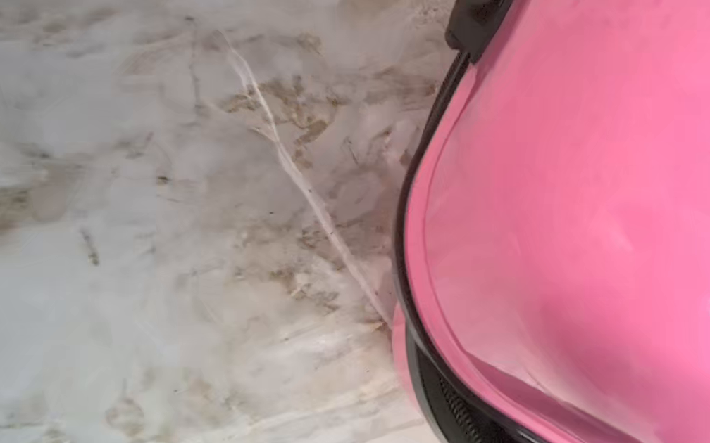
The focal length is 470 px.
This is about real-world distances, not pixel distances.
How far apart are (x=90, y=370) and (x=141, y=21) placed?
0.528ft

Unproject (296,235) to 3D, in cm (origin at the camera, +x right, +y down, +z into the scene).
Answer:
(-2.8, 0.8, 26.4)

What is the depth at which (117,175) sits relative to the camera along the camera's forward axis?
25.9cm

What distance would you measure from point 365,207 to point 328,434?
11.3 centimetres

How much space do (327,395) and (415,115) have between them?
0.157 metres

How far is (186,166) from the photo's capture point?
0.263 meters

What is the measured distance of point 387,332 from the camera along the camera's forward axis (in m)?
0.260

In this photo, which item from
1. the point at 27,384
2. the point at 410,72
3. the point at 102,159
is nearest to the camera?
the point at 27,384

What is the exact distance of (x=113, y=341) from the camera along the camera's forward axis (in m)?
0.244

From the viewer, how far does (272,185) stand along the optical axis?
0.877 ft

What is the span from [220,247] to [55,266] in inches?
2.60

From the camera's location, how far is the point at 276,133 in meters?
0.273

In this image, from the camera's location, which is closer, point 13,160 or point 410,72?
point 13,160

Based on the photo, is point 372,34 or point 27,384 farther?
point 372,34

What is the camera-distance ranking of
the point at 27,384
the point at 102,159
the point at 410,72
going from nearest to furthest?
the point at 27,384, the point at 102,159, the point at 410,72

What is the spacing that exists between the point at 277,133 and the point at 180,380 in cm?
12.4

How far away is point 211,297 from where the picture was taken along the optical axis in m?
0.253

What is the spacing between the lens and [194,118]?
26.9cm

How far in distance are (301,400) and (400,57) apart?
0.192 meters

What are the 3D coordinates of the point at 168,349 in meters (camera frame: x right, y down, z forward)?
(-0.083, 0.057, 0.246)

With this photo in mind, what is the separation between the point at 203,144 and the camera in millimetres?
267

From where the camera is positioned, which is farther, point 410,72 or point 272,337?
point 410,72

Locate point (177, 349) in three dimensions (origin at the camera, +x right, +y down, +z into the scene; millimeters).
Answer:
(-80, 57, 247)
